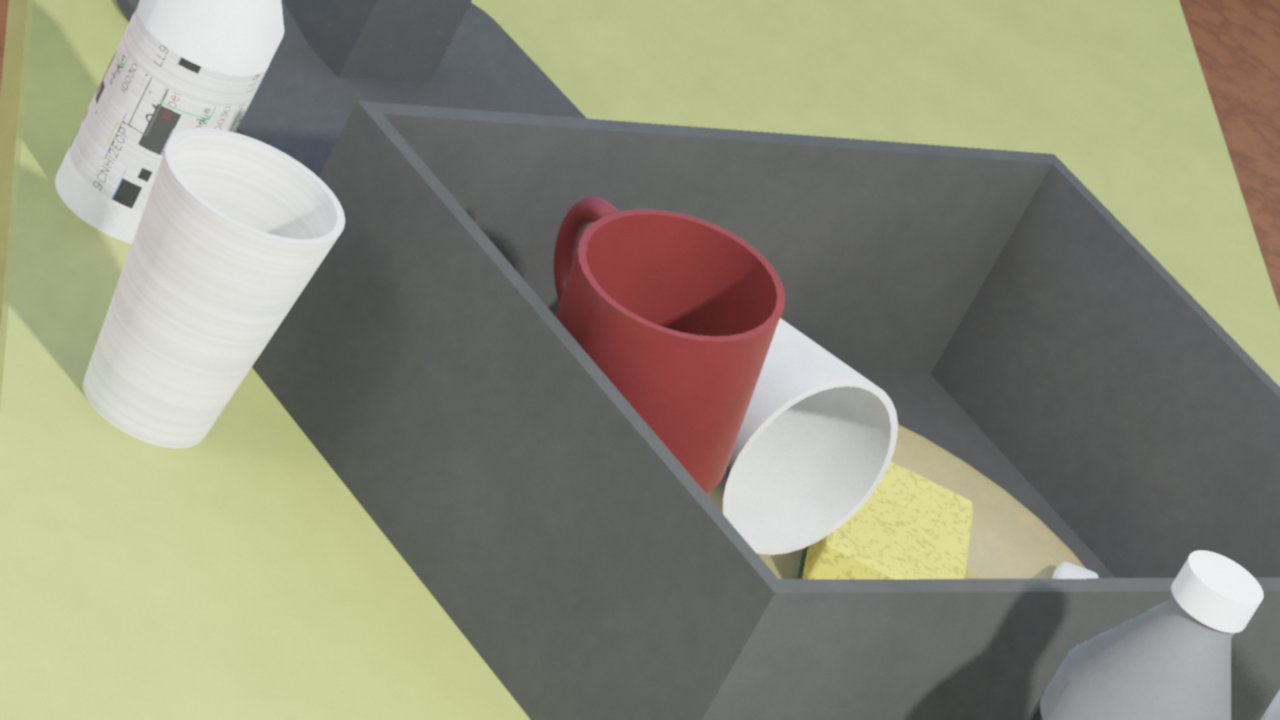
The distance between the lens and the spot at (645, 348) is 202 centimetres.
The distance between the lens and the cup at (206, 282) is 202 centimetres.
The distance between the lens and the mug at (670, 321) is 211 centimetres.
